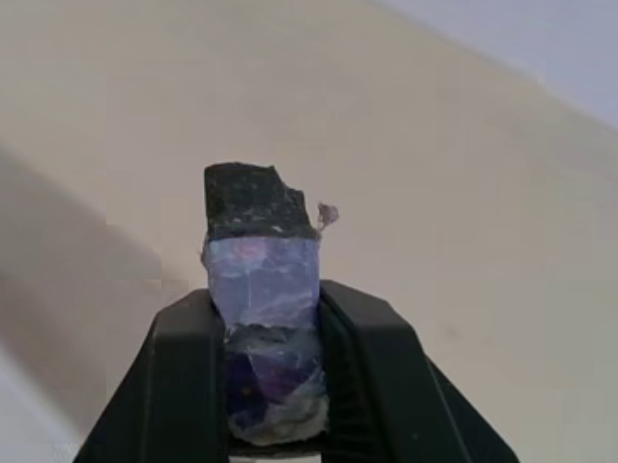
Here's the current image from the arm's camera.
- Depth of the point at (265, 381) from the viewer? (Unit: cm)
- 8.2 cm
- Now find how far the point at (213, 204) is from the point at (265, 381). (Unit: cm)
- 2.7 cm
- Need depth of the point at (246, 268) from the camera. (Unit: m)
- 0.086 m
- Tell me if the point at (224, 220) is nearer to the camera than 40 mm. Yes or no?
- no
